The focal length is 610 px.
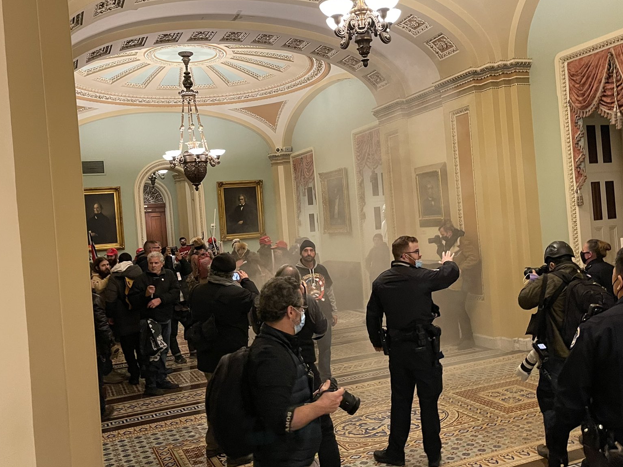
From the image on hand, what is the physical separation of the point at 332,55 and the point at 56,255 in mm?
9447

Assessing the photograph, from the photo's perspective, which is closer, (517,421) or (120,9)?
(517,421)

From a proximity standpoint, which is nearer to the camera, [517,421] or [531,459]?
[531,459]

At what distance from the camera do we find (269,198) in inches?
704

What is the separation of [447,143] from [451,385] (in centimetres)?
407

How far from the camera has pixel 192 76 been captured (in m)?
14.5

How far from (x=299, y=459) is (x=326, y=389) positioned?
0.98 ft

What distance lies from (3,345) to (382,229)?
11.1 metres

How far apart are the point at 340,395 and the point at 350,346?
7.08m

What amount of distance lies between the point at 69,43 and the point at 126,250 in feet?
49.6

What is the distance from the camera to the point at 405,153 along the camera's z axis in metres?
10.7

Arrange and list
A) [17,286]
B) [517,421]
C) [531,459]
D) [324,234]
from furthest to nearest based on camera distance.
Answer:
1. [324,234]
2. [517,421]
3. [531,459]
4. [17,286]

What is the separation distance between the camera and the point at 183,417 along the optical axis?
6307mm

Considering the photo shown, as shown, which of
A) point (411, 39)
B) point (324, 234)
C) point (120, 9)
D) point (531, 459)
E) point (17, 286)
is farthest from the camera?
point (324, 234)

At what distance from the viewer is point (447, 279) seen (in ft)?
14.6

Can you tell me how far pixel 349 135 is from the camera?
44.4 ft

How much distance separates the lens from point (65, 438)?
5.57 ft

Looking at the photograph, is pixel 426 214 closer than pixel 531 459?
No

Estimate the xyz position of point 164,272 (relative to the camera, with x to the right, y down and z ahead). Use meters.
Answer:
(-1.71, 0.45, 7.09)

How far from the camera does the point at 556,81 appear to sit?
26.4ft

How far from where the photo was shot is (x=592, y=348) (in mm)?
2288

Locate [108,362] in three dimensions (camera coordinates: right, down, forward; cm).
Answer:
(-252, 160, 759)

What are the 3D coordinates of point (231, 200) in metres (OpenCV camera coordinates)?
(-2.31, -0.95, 17.49)
